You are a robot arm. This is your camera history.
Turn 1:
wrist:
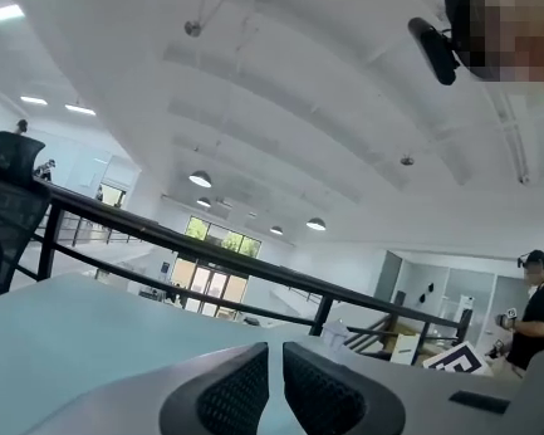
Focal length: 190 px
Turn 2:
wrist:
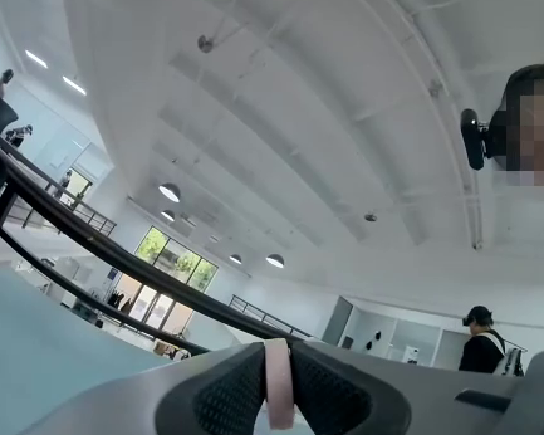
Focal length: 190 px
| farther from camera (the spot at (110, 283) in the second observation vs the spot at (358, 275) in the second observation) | spot at (110, 283) in the second observation |
